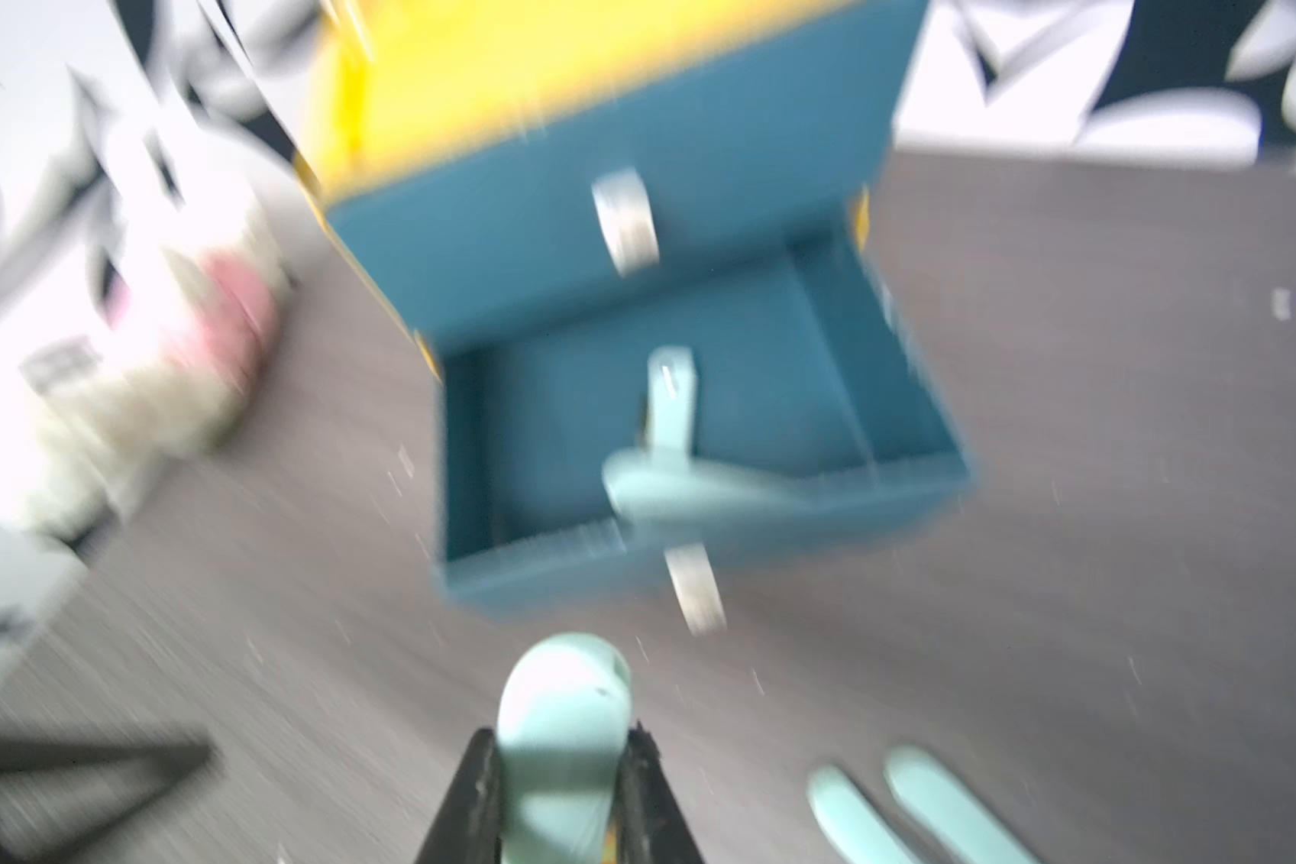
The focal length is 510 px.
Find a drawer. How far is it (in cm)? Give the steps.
Position in the image: (753, 141)
Endpoints: (381, 290), (899, 90)
Size in the image = √((899 − 381)² + (290 − 90)²) = 555 px
Real size ≈ 17.6 cm
Depth = focal length × real size / size in the image = 510 × 17.6 / 555 = 16.2 cm
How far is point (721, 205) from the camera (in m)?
0.18
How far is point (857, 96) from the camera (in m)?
0.15
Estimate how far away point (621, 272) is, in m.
0.19
